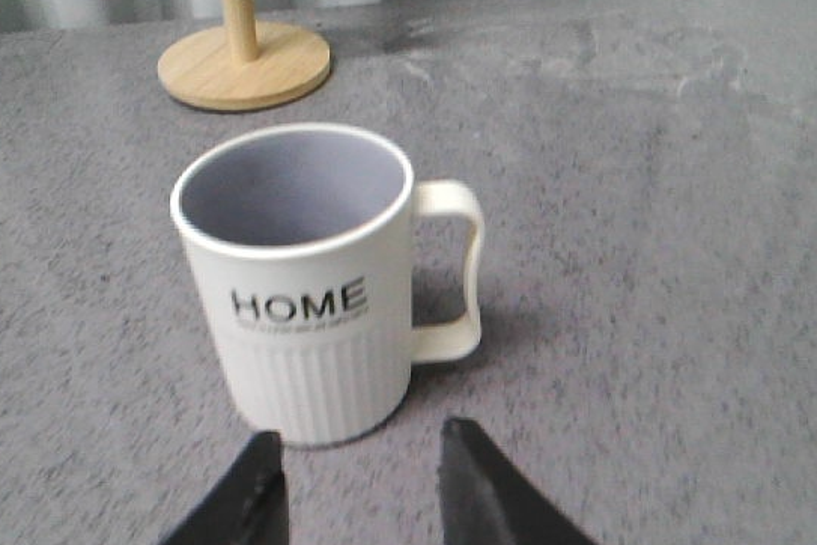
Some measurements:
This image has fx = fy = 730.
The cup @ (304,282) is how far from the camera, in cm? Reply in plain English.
The cup @ (304,282) sits 22 centimeters from the camera.
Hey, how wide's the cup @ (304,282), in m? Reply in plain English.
The physical width of the cup @ (304,282) comes out to 0.10 meters.
